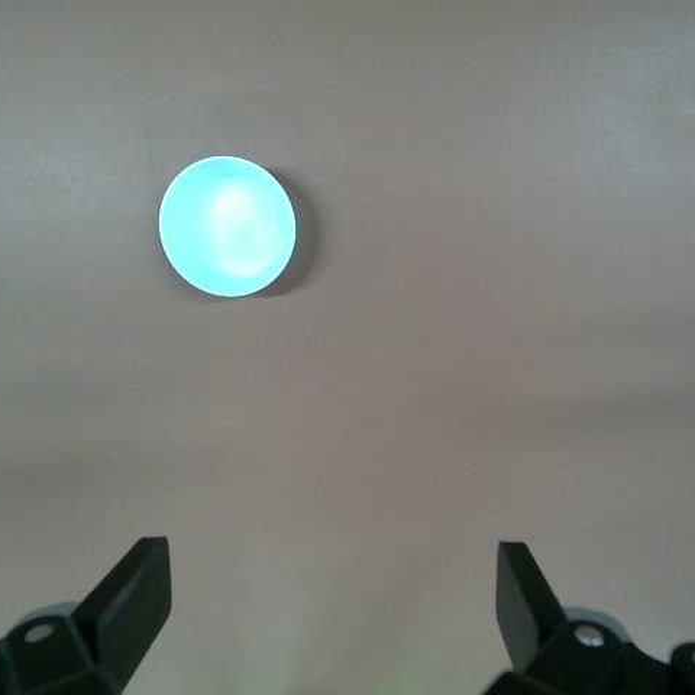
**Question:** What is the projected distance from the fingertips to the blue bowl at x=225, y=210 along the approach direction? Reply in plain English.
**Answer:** Around 38.1cm to go.

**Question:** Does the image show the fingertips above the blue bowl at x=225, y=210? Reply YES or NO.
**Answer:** NO.

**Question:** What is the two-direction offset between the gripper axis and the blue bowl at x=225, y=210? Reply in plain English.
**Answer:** Move 12.7cm left and 14.7cm up.

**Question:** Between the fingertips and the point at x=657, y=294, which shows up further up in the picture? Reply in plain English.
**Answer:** The point at x=657, y=294 is further up in the picture.

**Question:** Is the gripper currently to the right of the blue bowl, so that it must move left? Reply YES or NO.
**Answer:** YES

